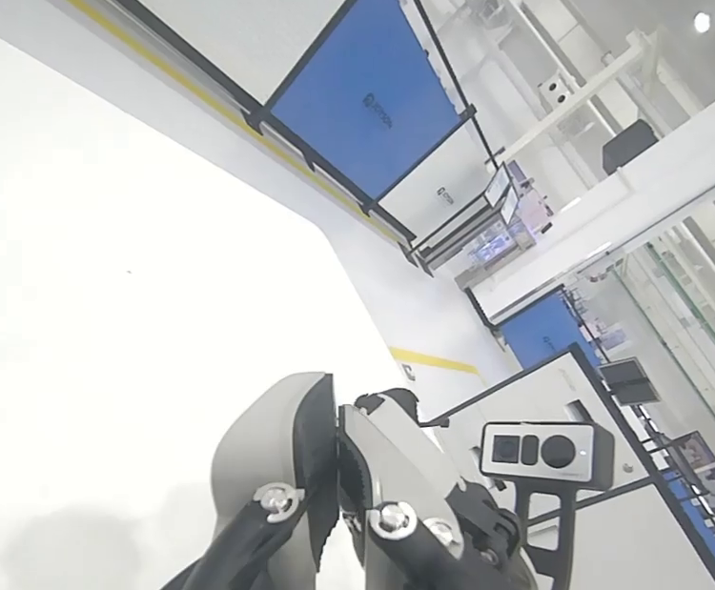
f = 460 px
Need to know if the spot at (300, 529) is further from the camera than the spot at (527, 149). Return a boolean.
False

Next: the spot at (705, 184) or the spot at (241, 52), which is closer to the camera?
That would be the spot at (241, 52).

From where this photo was taken, how far away is the spot at (341, 7)?
The spot at (341, 7) sits about 2.35 metres away.

Farther one, the spot at (265, 200) or the spot at (312, 92)?
I think the spot at (312, 92).

Roughly how far is the spot at (265, 200) from the spot at (705, 184) in the actual scene?
~2.99 metres

